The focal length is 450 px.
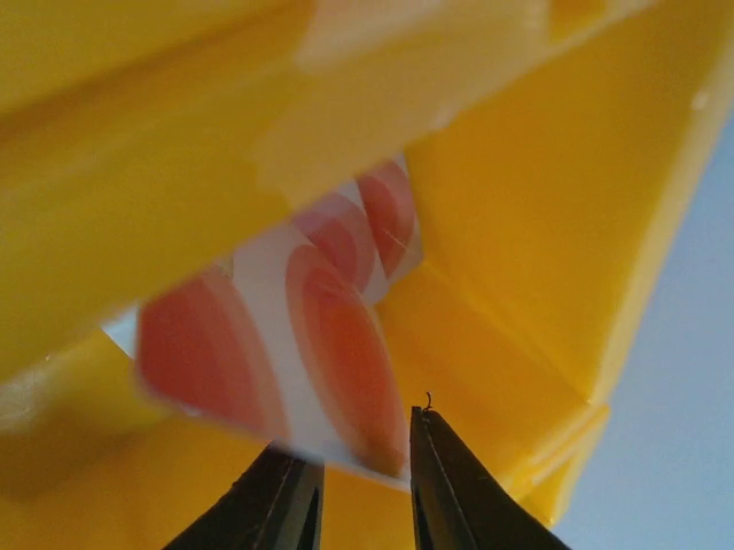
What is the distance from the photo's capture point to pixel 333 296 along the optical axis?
0.101 m

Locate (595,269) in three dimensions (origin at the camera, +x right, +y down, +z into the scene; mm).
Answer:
(44, 0, 85)

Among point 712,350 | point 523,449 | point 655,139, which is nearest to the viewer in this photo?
point 655,139

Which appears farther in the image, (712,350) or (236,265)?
(712,350)

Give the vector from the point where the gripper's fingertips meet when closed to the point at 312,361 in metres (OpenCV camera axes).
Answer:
(-0.010, -0.017, -0.011)

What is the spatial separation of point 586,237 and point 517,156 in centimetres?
1.9

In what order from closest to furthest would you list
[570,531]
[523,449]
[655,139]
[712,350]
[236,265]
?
[655,139] → [236,265] → [523,449] → [712,350] → [570,531]

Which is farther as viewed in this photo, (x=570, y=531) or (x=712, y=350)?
(x=570, y=531)

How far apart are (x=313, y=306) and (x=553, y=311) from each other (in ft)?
0.180

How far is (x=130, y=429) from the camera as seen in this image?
5.26 inches

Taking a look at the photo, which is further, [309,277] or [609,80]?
[309,277]

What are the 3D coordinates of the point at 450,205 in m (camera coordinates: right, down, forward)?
(0.022, -0.017, 0.114)

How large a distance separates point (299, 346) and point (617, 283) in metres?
0.060

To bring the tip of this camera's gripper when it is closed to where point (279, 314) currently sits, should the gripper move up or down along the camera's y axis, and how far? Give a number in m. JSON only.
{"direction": "up", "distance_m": 0.026}

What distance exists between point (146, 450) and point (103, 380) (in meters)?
0.027

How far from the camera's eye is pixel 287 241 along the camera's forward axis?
98 millimetres

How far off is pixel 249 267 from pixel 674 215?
0.242ft

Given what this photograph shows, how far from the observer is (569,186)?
0.255 ft

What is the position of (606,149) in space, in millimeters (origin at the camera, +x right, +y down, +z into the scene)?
(36, -18, 67)

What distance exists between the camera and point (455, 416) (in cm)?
12.0

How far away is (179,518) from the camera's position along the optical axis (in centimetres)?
11.7

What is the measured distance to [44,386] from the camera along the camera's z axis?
0.366 ft

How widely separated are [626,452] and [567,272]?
0.764 feet

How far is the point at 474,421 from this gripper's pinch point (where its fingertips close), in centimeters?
3.7

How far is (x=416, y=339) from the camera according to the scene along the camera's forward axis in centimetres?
13.5

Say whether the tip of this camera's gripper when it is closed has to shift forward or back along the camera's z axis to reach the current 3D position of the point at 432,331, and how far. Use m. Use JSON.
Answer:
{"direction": "forward", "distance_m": 0.039}

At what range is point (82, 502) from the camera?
126 mm
